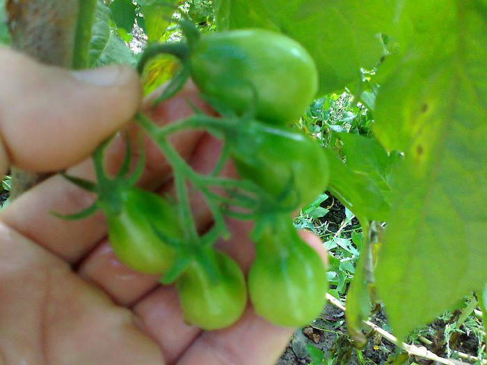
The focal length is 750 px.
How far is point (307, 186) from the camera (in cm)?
20.6
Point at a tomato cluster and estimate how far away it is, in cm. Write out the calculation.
Pixel: (259, 165)
Edge pixels: (213, 327), (257, 29)
Span in pixels = sqrt((257 - 213)**2 + (327 - 29)**2) = 301 px
True span ~ 8.4 cm
Distance from the camera = focal length * true span / span in pixels = 750 * 8.4 / 301 = 20.9 cm
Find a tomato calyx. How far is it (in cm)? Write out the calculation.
Pixel: (107, 183)
Edge pixels: (71, 220), (142, 147)
Span in pixels = sqrt((142 - 71)**2 + (220 - 147)**2) = 102 px
True span ~ 2.9 cm
Distance from the camera = focal length * true span / span in pixels = 750 * 2.9 / 102 = 21.3 cm
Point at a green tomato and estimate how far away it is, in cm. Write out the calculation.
Pixel: (256, 72)
Edge pixels: (192, 53), (316, 92)
Span in pixels = sqrt((316 - 192)**2 + (92 - 53)**2) = 130 px
True span ~ 3.6 cm
Distance from the camera = focal length * true span / span in pixels = 750 * 3.6 / 130 = 20.8 cm
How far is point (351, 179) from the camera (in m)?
0.27
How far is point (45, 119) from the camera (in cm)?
21.0
